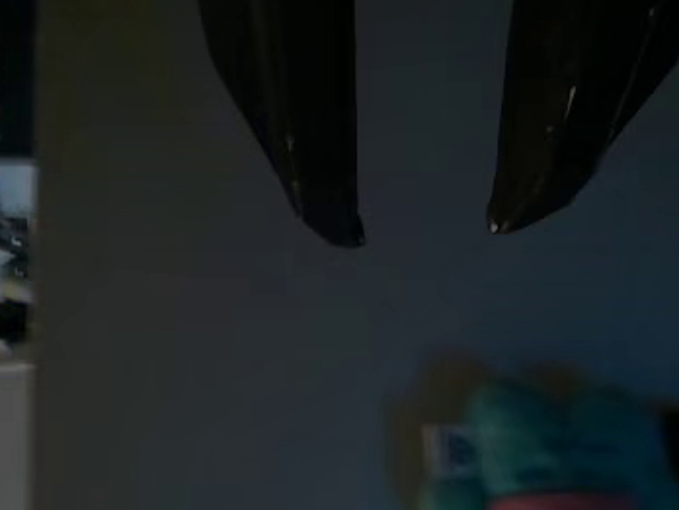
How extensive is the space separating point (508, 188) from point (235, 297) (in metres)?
0.20

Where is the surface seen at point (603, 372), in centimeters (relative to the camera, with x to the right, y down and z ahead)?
(10.4, 4.6, 29.7)

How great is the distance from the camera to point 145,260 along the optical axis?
0.971ft

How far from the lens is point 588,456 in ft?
0.79

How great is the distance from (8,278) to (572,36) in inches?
54.40

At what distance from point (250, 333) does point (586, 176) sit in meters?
0.21

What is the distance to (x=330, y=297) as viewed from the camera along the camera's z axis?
298mm

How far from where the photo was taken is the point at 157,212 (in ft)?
1.00

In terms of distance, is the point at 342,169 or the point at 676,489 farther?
the point at 676,489

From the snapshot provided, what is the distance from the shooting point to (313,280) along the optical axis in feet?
0.99

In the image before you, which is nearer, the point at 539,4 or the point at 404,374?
the point at 539,4

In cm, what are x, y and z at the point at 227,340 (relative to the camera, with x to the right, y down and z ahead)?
(-4.1, 3.2, 28.5)

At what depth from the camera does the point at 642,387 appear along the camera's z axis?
296 mm

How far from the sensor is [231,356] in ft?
0.93

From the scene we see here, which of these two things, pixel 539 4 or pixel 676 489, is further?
pixel 676 489

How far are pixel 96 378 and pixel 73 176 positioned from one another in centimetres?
8.4

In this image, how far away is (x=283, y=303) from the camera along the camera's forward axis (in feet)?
0.97

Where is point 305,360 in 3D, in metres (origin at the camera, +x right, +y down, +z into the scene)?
(-0.012, 0.039, 0.285)

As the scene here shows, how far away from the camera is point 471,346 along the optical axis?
0.969ft

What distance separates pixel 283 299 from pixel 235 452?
61 millimetres
